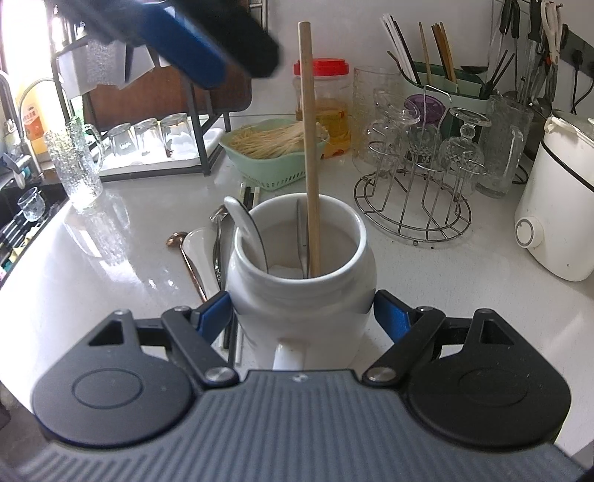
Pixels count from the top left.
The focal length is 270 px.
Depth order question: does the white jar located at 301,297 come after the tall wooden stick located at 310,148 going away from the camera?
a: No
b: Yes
a

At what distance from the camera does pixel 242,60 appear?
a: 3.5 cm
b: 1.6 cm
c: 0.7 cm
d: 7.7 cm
d

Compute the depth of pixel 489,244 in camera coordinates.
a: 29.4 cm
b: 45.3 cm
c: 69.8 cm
a

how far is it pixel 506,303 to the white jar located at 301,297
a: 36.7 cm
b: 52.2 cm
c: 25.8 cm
c

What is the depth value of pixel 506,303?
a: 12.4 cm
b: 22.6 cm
b

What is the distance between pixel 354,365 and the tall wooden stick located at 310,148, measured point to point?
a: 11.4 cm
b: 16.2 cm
b

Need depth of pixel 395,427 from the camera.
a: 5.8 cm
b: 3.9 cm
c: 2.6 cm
b

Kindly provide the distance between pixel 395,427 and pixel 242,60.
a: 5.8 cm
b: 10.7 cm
b

